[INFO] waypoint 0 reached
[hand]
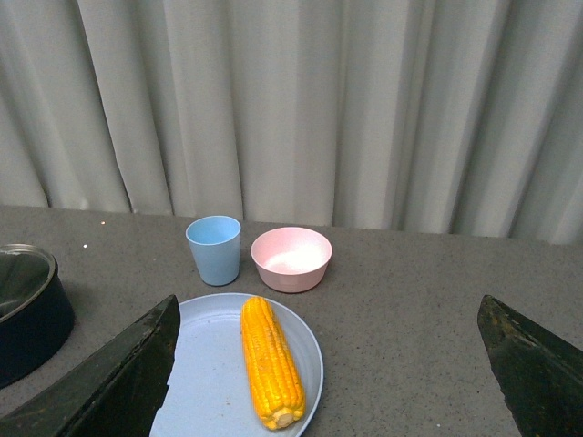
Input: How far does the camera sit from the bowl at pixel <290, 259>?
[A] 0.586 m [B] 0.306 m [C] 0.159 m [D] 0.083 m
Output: A
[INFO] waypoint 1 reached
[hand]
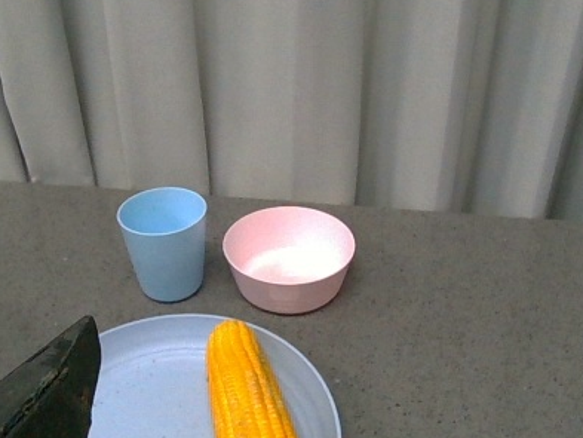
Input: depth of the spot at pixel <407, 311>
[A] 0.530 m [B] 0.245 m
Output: A
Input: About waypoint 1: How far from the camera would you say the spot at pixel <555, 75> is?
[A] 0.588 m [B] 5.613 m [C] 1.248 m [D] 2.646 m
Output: A
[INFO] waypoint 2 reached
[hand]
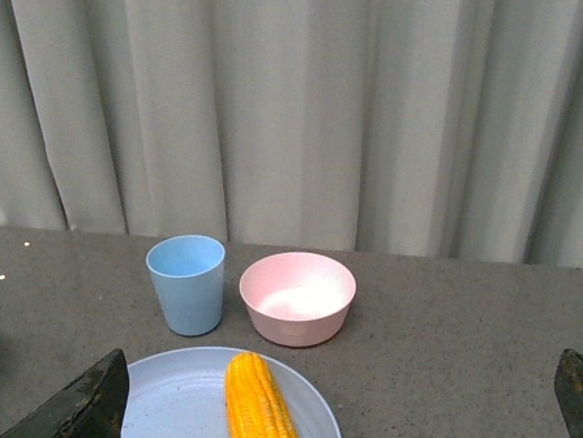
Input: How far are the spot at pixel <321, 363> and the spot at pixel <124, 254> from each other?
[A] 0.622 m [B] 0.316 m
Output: B
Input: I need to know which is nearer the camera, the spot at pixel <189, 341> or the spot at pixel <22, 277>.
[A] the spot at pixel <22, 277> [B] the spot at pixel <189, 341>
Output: B
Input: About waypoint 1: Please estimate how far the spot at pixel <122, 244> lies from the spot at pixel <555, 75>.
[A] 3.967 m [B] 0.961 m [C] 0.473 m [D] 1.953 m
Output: C
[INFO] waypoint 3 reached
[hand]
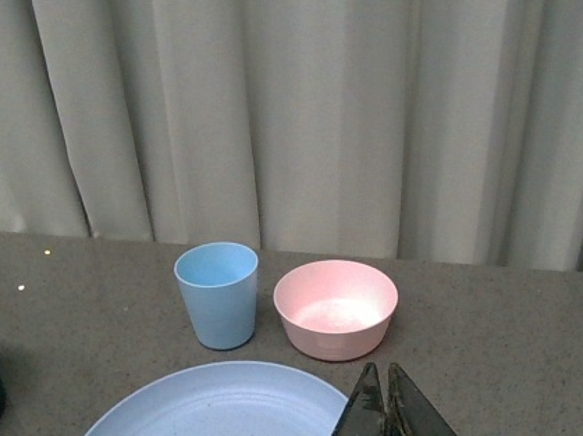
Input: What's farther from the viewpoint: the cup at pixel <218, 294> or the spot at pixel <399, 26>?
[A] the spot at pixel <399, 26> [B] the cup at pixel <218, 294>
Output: A
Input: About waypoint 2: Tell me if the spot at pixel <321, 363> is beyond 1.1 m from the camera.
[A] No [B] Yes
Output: A
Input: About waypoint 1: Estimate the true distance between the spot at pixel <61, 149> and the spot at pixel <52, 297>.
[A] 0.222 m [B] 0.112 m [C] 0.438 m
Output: A
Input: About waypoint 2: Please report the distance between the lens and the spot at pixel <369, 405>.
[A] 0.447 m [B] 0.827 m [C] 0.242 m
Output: A
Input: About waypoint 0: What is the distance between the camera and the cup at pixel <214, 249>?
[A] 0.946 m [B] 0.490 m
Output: B
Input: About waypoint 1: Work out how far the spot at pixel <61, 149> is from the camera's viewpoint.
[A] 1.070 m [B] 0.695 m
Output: B
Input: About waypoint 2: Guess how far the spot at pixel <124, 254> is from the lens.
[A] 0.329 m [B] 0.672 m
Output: B
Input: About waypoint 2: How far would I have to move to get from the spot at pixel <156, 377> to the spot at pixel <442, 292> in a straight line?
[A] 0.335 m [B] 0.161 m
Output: A
